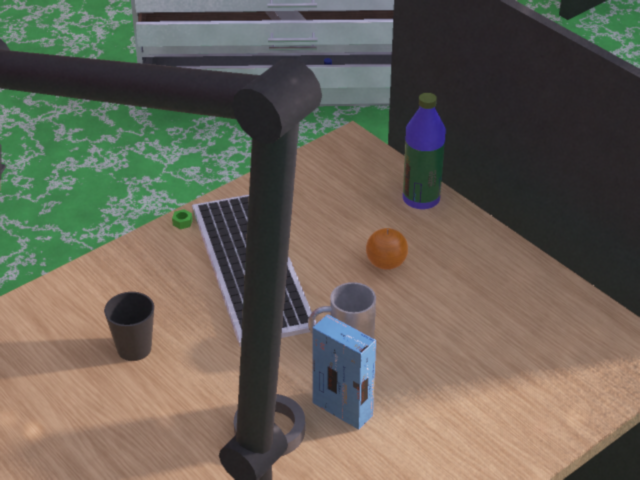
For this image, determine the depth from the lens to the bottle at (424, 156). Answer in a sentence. Looking through the camera, the bottle at (424, 156) is about 231 cm away.
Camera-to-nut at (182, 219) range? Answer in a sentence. The camera's distance to the nut at (182, 219) comes out to 234 cm.
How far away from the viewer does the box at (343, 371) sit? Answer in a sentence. The box at (343, 371) is at a depth of 194 cm.
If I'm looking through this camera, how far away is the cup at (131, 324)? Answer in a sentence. The camera sees the cup at (131, 324) at a depth of 213 cm.
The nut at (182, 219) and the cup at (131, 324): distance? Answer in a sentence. The segment joining the nut at (182, 219) and the cup at (131, 324) has a length of 28 cm.
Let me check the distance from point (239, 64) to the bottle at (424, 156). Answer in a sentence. Measured in 3D, the distance from point (239, 64) to the bottle at (424, 156) is 153 cm.
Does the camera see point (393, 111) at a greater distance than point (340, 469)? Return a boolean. True
